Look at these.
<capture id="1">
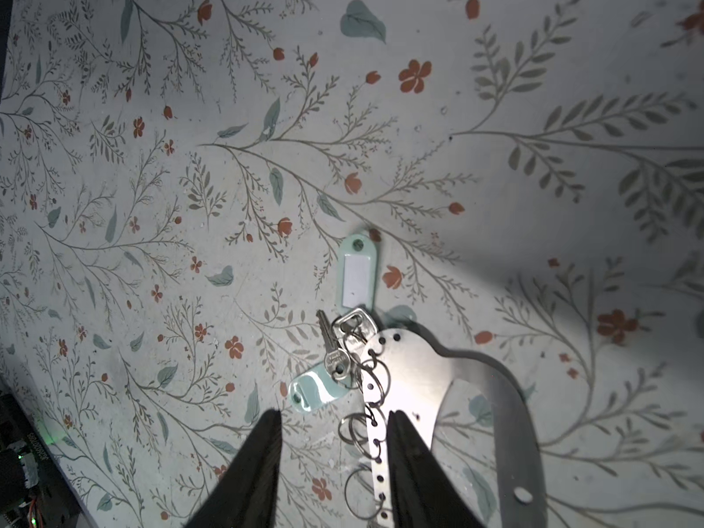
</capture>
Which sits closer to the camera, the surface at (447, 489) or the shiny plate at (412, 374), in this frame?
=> the surface at (447, 489)
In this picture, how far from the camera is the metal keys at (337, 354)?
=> approx. 182 millimeters
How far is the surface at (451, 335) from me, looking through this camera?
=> approx. 158 millimeters
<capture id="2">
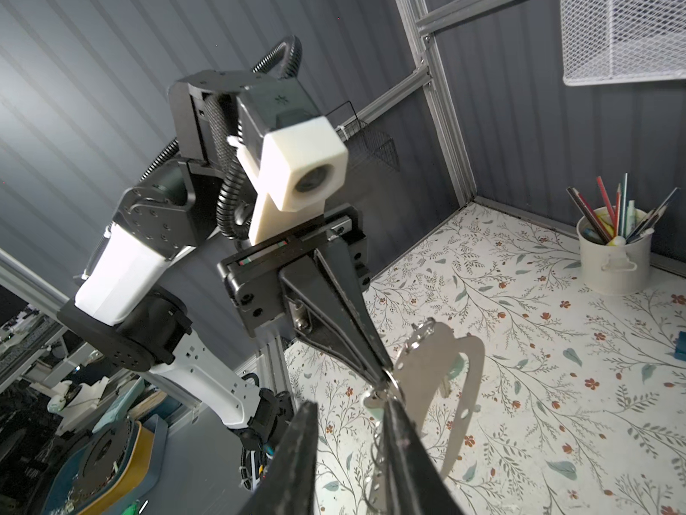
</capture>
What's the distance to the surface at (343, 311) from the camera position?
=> approx. 160 millimeters
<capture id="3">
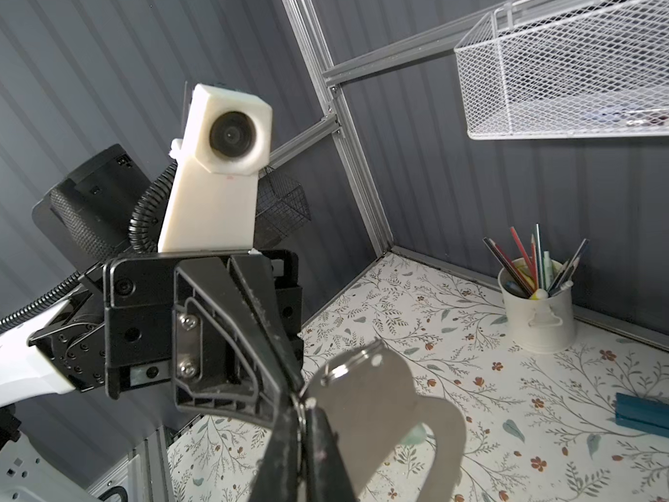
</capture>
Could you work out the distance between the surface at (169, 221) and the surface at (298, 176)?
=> approx. 663 millimeters
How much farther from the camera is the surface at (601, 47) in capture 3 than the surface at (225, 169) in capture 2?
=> 102 millimeters
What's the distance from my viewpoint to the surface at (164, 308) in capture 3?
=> approx. 146 millimeters
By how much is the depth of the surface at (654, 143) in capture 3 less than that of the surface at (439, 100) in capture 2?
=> 341 millimeters
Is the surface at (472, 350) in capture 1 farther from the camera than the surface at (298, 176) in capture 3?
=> no
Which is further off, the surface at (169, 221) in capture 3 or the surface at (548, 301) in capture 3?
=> the surface at (548, 301) in capture 3
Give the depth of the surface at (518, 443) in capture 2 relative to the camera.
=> approx. 426 millimeters
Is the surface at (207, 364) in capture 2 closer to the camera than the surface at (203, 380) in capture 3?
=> no
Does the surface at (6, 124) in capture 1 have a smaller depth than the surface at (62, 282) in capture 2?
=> yes
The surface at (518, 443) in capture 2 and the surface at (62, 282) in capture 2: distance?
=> approx. 933 millimeters
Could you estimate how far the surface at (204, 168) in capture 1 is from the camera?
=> approx. 218 millimeters
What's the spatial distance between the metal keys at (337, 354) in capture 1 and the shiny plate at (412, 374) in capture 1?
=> approx. 46 millimeters
